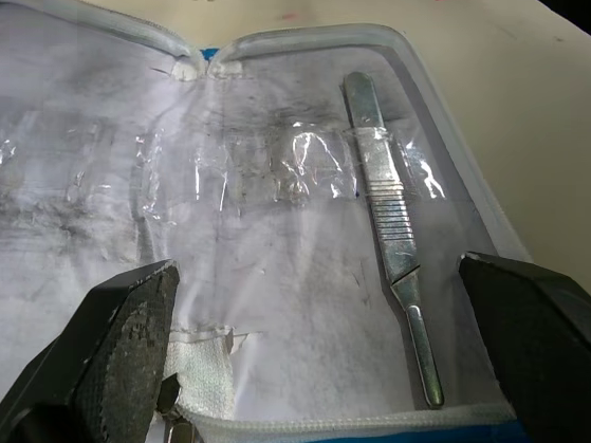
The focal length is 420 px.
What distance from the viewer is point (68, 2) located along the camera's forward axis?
0.155 metres

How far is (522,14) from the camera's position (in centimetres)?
19.1

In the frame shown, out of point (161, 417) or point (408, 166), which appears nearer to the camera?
point (161, 417)

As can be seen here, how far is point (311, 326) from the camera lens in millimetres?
96

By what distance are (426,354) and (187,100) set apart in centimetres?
11.1

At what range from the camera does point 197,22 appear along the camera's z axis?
187 millimetres

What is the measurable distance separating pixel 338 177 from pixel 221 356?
5.9 cm

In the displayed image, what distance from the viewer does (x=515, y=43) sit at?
171 millimetres

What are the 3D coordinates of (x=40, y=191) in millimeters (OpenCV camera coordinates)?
(-69, -8, 112)

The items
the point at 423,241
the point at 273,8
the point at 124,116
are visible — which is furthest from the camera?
the point at 273,8

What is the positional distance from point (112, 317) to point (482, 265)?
0.235ft

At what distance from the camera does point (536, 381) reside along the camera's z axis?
0.070 meters

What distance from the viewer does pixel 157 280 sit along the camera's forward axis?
86 mm

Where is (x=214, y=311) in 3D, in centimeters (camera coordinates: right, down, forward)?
(-1.9, 2.1, 9.7)

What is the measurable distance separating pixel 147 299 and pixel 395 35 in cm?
14.1

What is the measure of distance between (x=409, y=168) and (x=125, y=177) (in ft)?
0.270

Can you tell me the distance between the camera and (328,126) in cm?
13.6

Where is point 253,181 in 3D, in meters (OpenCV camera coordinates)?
(-0.012, -0.011, 0.120)

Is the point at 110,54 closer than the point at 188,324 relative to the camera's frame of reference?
No

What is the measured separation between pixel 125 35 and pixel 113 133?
0.173ft

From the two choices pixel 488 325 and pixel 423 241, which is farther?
pixel 423 241

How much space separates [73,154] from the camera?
12.1 centimetres

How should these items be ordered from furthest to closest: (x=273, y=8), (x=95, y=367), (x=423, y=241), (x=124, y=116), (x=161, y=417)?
(x=273, y=8) → (x=124, y=116) → (x=423, y=241) → (x=161, y=417) → (x=95, y=367)
